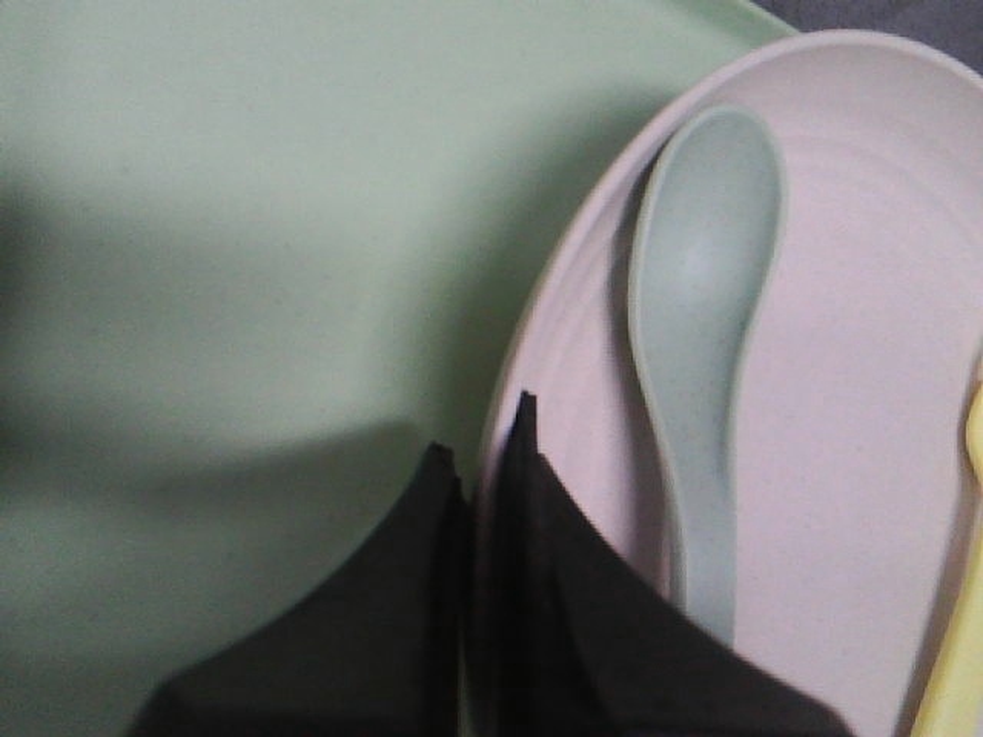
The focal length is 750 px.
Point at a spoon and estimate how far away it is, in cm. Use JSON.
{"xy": [711, 218], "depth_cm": 16.2}
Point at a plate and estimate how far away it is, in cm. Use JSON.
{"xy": [854, 495], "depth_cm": 19.8}
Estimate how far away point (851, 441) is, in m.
0.198
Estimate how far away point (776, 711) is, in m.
0.060
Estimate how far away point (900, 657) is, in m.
0.204
